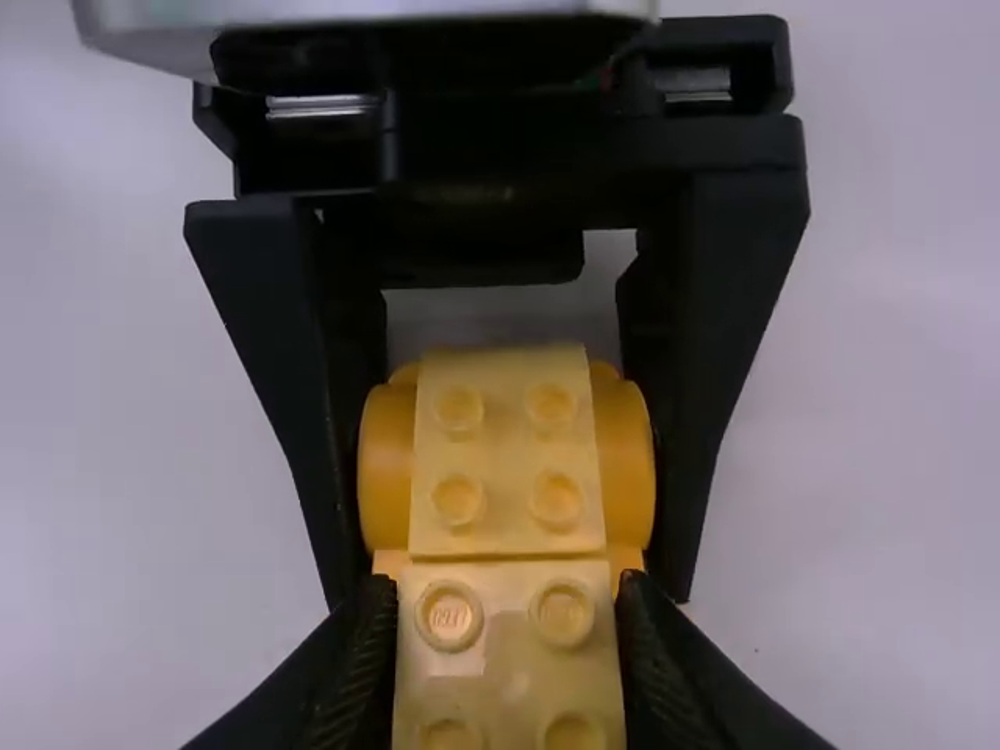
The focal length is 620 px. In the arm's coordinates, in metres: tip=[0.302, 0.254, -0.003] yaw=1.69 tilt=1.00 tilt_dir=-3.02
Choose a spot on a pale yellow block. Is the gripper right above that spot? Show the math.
Pale yellow block: at (519, 678)
Where the gripper would land: (506, 606)
Error right in the picture ~ 0.002 m
Error up in the picture ~ -0.011 m
Picture right, in the arm's axes = (cos(yaw), sin(yaw)) = (cos(1.69), sin(1.69)) = (-0.119, 0.993)
Picture up, in the arm's axes = (-sin(yaw), cos(yaw)) = (-0.993, -0.119)
Move = error right * picture right + error up * picture up = 0.002 * (-0.119, 0.993) + (-0.011) * (-0.993, -0.119) = (0.011, 0.003) m
Goal = tip + move = (0.302, 0.254) + (0.011, 0.003) = (0.313, 0.257) m
Distance to move = sqrt(0.011**2 + 0.003**2) = 0.011 m
Lined up (within 0.02 m)? 0.011 < 0.02, so yes
